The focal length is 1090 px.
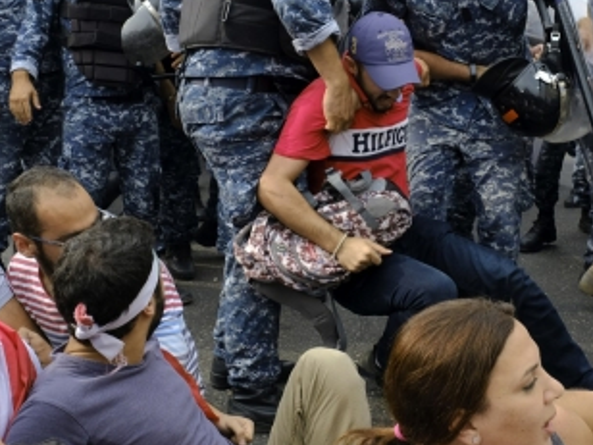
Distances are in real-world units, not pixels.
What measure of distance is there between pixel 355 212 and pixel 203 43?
85 cm

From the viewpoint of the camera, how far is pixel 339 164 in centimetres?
368

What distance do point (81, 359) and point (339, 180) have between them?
1.39 meters

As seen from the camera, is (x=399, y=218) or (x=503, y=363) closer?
(x=503, y=363)

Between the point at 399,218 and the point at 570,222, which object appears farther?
the point at 570,222

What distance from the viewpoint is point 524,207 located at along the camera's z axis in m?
4.34

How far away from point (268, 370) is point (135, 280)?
4.78ft

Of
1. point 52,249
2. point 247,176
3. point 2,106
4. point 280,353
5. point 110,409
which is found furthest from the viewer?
point 2,106

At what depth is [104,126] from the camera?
5.31 m

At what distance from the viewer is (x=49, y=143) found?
5648mm

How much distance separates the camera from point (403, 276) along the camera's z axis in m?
3.51

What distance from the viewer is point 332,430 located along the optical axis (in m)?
2.63

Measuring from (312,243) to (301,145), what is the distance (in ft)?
1.07

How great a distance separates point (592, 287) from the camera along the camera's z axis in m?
5.11

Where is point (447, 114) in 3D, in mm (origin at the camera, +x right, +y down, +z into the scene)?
(602, -430, 4299)

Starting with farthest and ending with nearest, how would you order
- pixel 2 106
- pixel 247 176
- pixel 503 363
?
pixel 2 106
pixel 247 176
pixel 503 363

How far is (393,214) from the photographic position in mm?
3578

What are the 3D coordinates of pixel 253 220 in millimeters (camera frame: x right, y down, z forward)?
(-149, -7, 3797)

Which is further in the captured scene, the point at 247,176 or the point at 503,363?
the point at 247,176

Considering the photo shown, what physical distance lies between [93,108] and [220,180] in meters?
1.65

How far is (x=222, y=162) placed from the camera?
3.82 metres

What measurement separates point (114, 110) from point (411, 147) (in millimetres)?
1653

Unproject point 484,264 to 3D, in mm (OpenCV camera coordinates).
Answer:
(637, 144, 3662)
